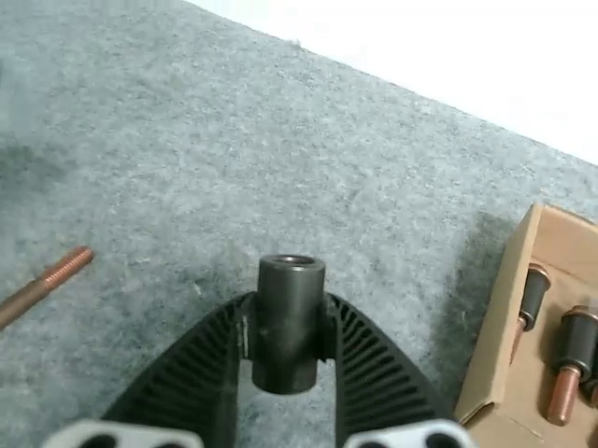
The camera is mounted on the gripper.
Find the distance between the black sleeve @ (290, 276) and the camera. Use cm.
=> 12 cm
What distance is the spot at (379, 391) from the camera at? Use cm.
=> 9 cm
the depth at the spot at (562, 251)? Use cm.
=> 27 cm
